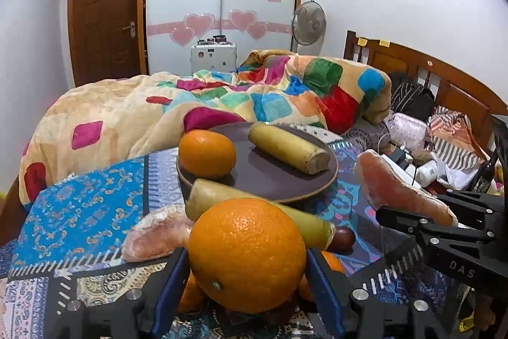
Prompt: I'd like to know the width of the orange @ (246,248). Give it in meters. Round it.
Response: 0.06 meters

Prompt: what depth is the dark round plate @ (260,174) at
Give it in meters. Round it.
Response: 0.26 meters

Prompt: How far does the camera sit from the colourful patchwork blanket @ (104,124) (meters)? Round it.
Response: 0.45 meters

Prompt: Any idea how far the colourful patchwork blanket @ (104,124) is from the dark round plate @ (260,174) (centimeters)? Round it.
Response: 45 centimeters

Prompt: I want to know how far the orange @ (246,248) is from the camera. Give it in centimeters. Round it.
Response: 9 centimeters

